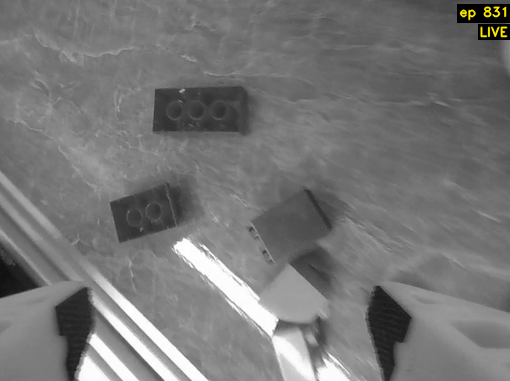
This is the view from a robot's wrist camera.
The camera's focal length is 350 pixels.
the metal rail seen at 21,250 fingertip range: 27.7 centimetres
